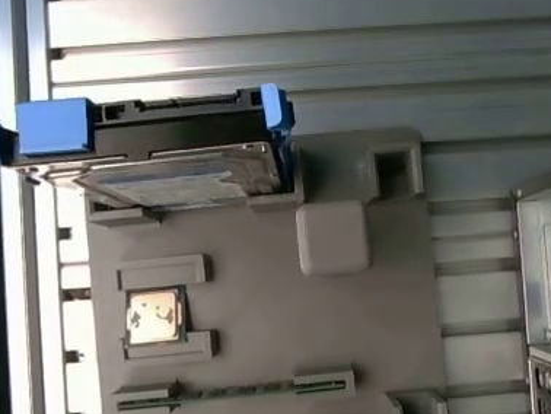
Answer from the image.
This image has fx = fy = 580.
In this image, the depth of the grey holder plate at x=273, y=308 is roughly 14.3 inches.
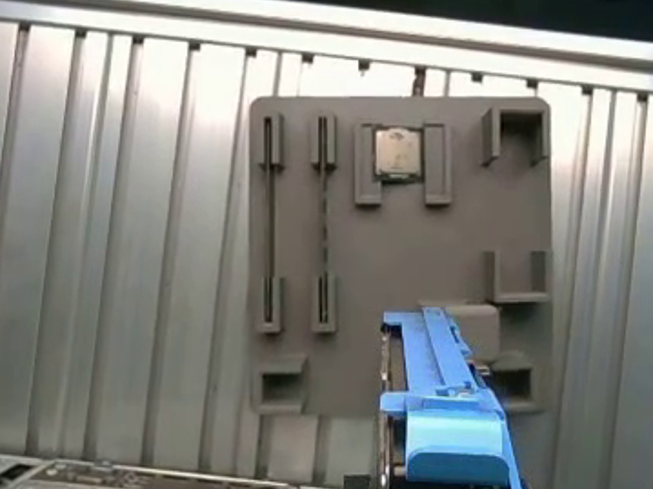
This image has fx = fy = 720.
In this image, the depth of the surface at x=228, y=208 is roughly 20.1 inches.
